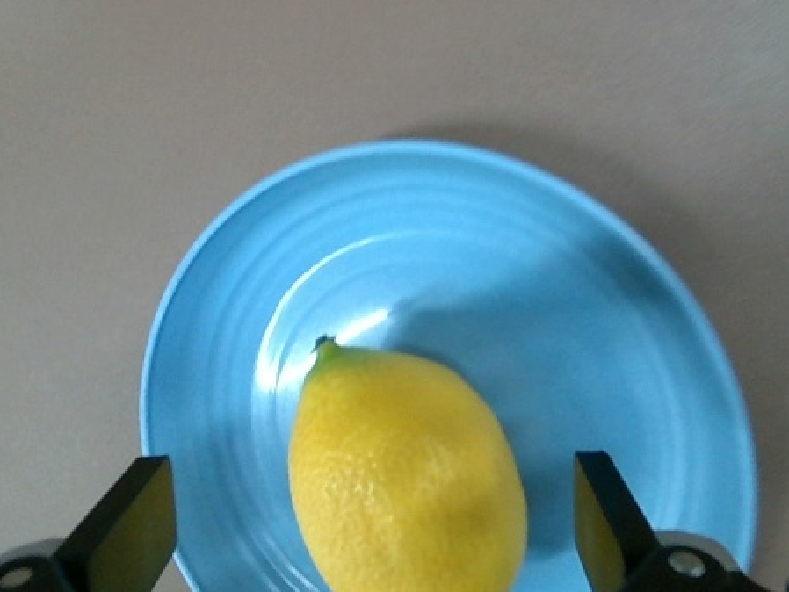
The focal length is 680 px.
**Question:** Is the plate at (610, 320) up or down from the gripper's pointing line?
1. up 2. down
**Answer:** 1. up

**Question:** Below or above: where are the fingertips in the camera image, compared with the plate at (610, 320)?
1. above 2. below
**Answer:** 2. below

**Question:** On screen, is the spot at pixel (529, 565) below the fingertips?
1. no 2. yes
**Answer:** 2. yes

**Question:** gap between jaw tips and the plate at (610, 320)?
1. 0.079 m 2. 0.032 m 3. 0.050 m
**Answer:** 1. 0.079 m

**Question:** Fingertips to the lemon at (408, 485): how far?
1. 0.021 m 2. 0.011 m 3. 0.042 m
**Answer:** 2. 0.011 m

